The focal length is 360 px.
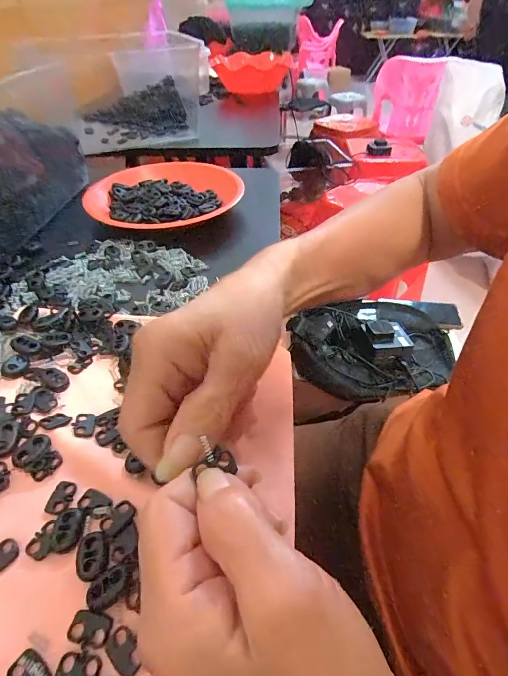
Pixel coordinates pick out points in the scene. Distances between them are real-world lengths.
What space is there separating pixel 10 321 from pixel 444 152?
2.227 metres

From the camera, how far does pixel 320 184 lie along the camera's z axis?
53.75 inches

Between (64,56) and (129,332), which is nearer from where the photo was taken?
(129,332)

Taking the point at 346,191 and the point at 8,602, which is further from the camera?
the point at 346,191

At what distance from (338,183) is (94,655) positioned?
133.2cm

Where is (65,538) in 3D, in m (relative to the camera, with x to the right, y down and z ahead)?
(-0.097, 0.104, 0.186)

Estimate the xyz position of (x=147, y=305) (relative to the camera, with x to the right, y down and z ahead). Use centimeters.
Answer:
(-9.7, -3.0, 32.6)

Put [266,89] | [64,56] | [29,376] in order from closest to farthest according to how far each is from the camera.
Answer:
[29,376] → [64,56] → [266,89]

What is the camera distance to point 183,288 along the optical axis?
340mm

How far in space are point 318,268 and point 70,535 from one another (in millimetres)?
211

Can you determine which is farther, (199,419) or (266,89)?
(266,89)

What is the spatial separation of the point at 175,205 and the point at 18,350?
0.244 metres

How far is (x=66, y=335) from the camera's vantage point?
11.29 inches

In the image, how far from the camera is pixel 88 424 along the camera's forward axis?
237 millimetres

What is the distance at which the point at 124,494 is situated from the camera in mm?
203

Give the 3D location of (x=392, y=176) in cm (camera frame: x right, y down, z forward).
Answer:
(52.2, -60.8, 134.8)

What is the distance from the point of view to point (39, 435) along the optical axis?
0.226m

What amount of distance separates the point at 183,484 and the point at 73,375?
0.167 m

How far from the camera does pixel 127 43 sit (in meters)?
0.852

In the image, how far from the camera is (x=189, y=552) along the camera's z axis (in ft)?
0.398

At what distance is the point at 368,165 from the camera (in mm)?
1342

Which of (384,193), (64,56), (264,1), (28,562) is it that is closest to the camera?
(28,562)

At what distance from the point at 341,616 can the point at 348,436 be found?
19.70 inches
